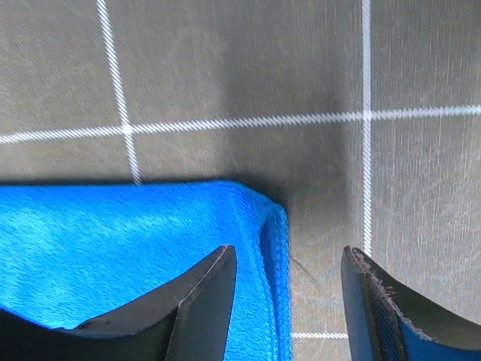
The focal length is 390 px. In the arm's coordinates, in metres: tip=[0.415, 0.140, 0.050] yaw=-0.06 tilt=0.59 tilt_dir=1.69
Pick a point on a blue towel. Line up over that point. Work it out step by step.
Blue towel: pixel (66, 254)
Spot straight below the gripper: (296, 229)
Offset right in the picture ≈ -0.111 m
Offset up in the picture ≈ -0.017 m
Picture right, in the arm's axes = (cos(yaw), sin(yaw)) = (cos(-0.06), sin(-0.06)) = (0.998, -0.060)
Picture up, in the arm's axes = (-sin(yaw), cos(yaw)) = (0.060, 0.998)
Move = offset right × picture right + offset up × picture up = -0.111 × (0.998, -0.060) + (-0.017) × (0.060, 0.998) = (-0.112, -0.010) m
New position = tip + move = (0.415, 0.140) + (-0.112, -0.010) = (0.303, 0.130) m
Length of the move = √((-0.112)² + (-0.010)²) = 0.112 m
Lined up to begin with (within 0.02 m)? 0.112 ≥ 0.02, so no
